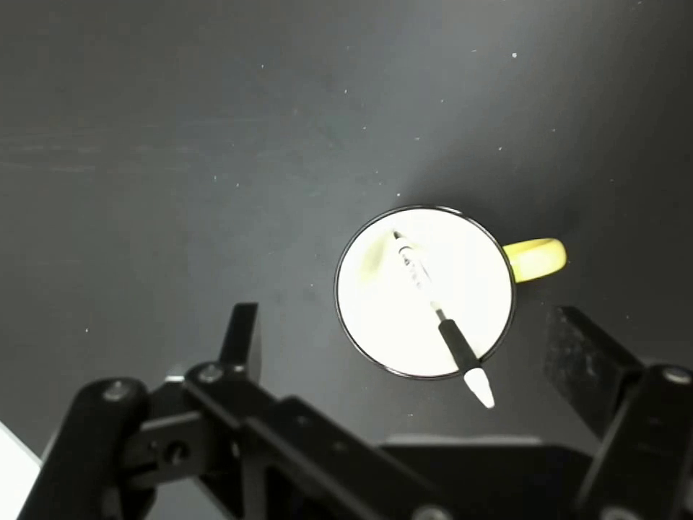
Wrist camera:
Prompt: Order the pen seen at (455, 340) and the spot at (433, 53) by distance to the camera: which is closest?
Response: The pen seen at (455, 340) is in front.

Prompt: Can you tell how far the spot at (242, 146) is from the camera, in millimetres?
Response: About 392 mm from the camera.

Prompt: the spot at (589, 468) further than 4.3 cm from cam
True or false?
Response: true

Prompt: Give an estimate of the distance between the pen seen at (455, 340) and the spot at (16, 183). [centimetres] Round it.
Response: About 38 cm.

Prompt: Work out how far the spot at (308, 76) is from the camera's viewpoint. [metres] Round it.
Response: It's about 0.38 m away.

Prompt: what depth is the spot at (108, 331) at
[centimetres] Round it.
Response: The spot at (108, 331) sits about 43 cm away.

